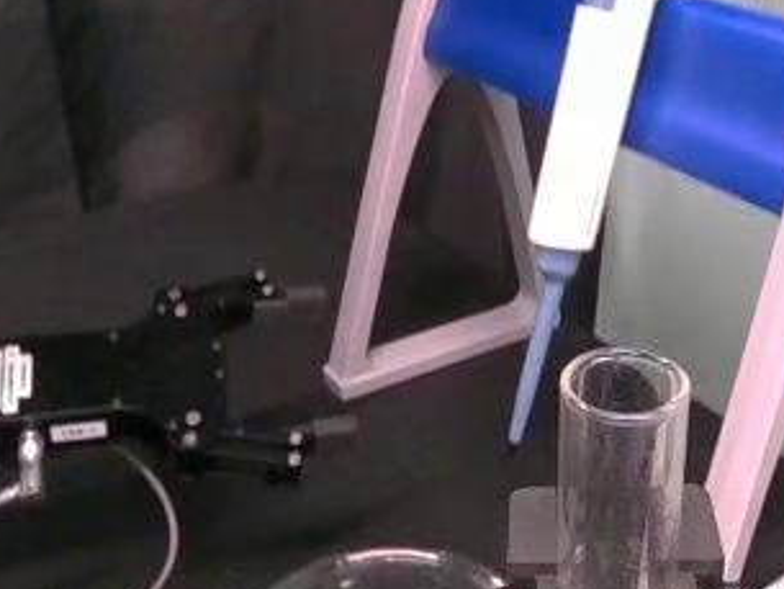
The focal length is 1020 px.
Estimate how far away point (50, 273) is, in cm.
74.2
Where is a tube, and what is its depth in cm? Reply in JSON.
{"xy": [623, 430], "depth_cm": 13.6}
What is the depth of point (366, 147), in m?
0.960
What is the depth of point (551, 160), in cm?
42.9
